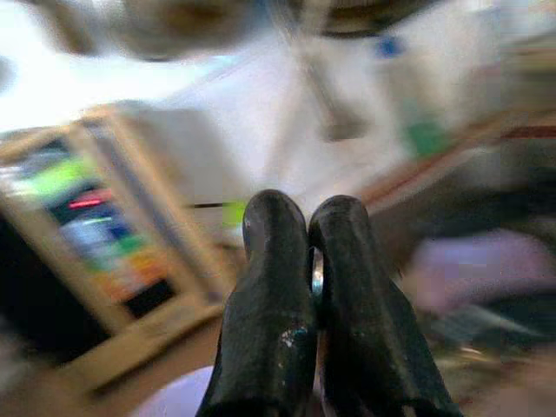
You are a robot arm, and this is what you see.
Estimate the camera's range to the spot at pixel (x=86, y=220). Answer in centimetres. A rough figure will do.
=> The spot at pixel (x=86, y=220) sits about 37 centimetres away.
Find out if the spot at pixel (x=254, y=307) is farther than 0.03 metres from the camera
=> Yes.
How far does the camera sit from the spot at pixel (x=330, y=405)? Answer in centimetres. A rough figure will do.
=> I'd estimate 6 centimetres.
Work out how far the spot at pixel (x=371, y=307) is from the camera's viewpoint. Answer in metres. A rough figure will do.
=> 0.06 metres or so.
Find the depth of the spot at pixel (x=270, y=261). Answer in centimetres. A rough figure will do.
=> I'd say 7 centimetres.
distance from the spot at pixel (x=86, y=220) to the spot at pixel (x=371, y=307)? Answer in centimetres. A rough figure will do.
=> Approximately 38 centimetres.
